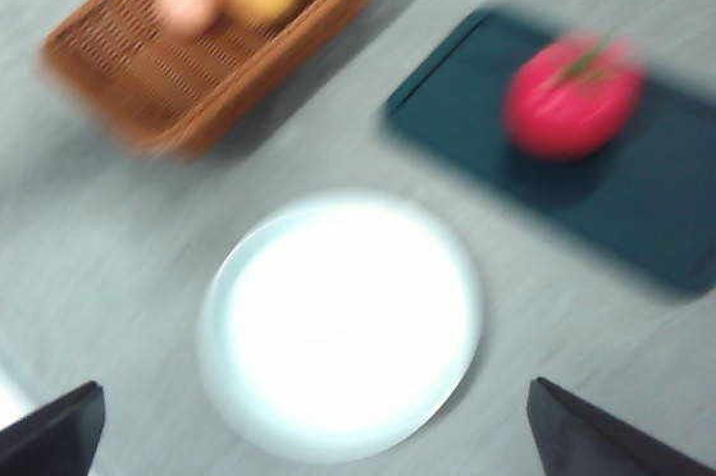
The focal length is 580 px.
If this photo were rotated 90 degrees counterclockwise, would the dark tray located at (641, 197) end up nearer the top or bottom? Answer in JSON.
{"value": "top"}
To move the dark tray located at (641, 197) to the centre of the picture, should it be slid left or right? Answer in JSON.
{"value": "left"}
